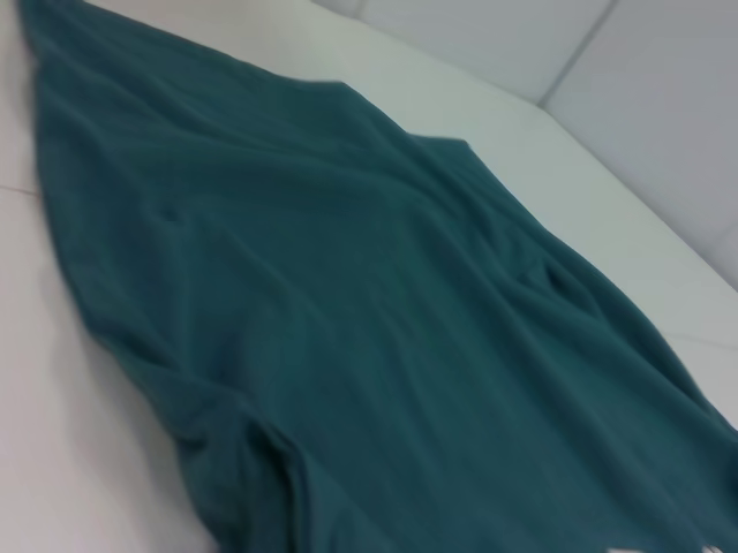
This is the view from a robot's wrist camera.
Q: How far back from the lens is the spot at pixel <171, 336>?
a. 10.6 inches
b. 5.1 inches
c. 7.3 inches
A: a.
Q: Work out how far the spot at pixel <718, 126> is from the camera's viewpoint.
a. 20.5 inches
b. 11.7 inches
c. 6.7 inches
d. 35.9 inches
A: d.
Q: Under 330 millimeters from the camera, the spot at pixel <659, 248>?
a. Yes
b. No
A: b.
